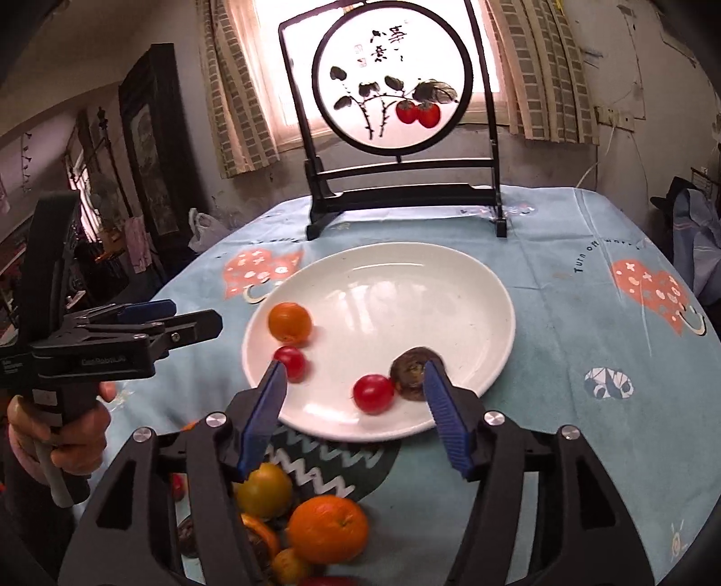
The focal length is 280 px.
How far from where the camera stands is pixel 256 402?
85 mm

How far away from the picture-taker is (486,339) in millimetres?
222

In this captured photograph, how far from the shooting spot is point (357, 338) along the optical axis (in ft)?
0.882

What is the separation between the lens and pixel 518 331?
0.231 meters

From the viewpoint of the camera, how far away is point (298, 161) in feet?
3.843

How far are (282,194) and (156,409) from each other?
1.247 meters

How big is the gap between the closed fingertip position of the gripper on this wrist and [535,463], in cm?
8.9

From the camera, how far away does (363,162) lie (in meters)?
1.077

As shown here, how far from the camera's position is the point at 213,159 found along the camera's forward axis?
1.304 metres

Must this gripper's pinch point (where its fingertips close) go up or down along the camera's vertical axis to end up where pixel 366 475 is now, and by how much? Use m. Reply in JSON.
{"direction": "down", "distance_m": 0.089}

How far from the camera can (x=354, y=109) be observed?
426mm

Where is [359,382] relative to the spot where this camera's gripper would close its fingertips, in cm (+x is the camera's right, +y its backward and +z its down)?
(0.0, -6.7, 2.8)

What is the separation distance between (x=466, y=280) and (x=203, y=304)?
378mm

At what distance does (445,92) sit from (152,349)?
0.470 metres

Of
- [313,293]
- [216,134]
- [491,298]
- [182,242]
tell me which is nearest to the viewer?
[491,298]

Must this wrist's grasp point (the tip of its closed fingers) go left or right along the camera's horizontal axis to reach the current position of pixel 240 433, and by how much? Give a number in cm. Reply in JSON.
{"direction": "left", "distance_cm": 3.6}

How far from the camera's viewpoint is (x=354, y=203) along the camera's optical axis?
522mm

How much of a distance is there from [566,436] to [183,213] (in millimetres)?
1764

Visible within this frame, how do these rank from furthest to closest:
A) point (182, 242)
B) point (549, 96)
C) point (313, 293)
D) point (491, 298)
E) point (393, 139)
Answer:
1. point (182, 242)
2. point (549, 96)
3. point (393, 139)
4. point (313, 293)
5. point (491, 298)

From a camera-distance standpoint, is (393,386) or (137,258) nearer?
(393,386)

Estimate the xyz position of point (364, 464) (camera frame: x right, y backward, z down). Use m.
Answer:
(0.005, -0.169, 0.120)

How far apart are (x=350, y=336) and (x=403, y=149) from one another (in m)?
0.344

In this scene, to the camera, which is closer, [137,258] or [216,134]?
[216,134]

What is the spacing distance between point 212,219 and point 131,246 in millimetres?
1038

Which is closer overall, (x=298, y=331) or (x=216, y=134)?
(x=298, y=331)

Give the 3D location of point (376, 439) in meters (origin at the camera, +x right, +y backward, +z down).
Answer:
(0.012, -0.152, 0.088)

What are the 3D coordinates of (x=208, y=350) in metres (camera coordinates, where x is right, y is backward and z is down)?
(-0.182, -0.300, 0.069)
